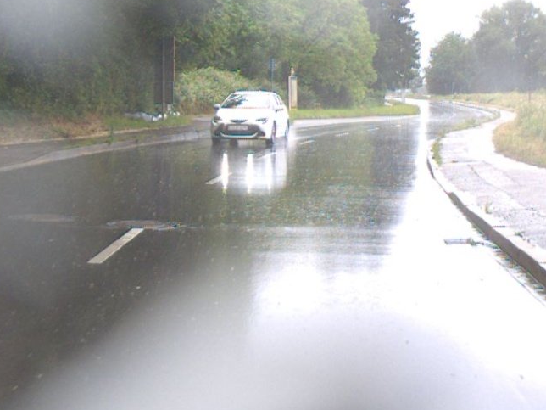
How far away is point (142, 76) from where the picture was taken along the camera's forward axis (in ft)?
155

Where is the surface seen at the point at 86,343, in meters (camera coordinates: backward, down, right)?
(-8.18, 0.77, -1.09)

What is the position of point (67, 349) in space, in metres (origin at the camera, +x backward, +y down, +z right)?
(-8.04, 0.79, -1.19)

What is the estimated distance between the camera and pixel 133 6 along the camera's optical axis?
40.0 meters

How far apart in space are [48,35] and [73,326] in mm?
26770

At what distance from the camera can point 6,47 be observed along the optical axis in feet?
105

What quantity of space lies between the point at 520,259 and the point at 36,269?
2409 cm

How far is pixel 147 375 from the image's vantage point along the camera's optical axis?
291 inches

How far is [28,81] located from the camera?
34.6 metres

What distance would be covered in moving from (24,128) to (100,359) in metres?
26.4

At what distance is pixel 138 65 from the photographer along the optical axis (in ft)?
152

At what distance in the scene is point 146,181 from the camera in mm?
49159

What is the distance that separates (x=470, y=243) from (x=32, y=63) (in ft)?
74.4

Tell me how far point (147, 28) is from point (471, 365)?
122ft

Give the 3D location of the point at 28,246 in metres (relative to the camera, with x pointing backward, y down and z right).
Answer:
(-34.99, 0.98, -6.19)

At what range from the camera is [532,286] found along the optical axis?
1116 centimetres

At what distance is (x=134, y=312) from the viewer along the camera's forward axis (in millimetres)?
9328
